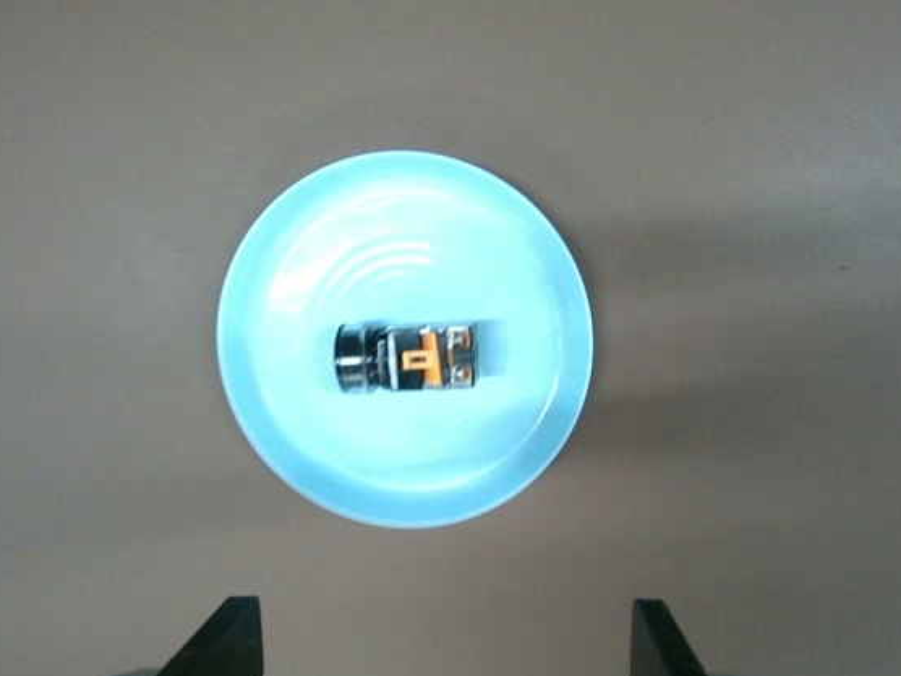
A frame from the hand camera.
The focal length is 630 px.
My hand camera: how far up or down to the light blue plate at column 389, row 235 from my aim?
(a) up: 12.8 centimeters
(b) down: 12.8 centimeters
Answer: a
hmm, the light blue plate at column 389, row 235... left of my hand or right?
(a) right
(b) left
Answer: b
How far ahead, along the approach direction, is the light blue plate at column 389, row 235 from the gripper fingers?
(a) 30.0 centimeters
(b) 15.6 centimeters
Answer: b
